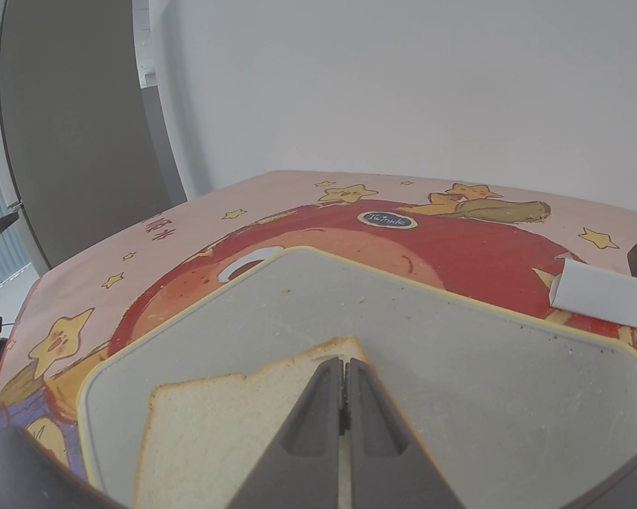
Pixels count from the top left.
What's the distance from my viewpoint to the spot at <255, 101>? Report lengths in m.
0.536
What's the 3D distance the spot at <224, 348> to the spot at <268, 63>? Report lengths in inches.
23.1
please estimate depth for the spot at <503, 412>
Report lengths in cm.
6.5
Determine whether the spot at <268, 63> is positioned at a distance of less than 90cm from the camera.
Yes.
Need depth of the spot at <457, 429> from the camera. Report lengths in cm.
6.7
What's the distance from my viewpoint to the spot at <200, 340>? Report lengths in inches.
5.2
